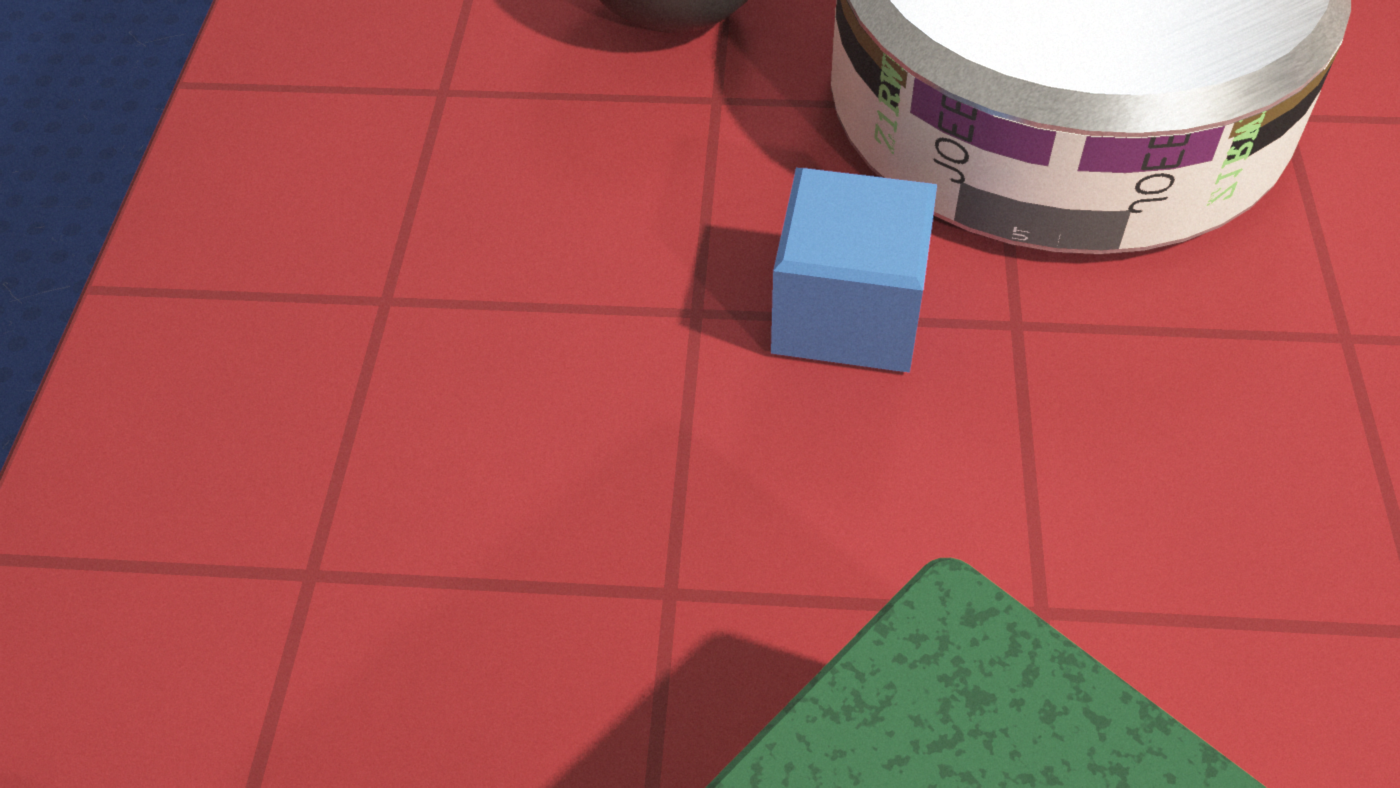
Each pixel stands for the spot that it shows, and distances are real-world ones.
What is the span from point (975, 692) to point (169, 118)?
0.193 metres

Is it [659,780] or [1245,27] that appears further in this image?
[1245,27]

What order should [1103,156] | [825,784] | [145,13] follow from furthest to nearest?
[145,13] > [1103,156] > [825,784]

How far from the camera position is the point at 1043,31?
0.215m

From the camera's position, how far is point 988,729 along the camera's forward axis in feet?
0.471

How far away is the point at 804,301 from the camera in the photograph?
209 millimetres

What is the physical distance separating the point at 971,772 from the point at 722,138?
14.4 cm

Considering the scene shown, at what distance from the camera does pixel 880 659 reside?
0.488 feet

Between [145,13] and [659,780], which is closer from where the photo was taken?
[659,780]

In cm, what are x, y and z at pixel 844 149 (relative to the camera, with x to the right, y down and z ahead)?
(2.7, -4.5, 25.1)

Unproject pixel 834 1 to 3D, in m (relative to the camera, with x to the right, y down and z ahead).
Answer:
(0.027, -0.080, 0.277)

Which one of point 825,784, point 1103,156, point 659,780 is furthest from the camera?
point 1103,156

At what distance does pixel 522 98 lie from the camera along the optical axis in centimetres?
26.1

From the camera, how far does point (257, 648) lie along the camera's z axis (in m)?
0.193

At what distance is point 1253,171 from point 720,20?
102 mm

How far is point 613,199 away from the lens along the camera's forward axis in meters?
0.245

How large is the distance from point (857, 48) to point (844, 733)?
127 millimetres

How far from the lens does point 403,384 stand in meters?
0.221

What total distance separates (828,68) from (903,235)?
70 millimetres

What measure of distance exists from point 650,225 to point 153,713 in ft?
0.369

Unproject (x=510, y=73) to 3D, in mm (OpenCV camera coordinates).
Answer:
(-37, -62, 266)

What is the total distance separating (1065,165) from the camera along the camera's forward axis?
0.214 meters
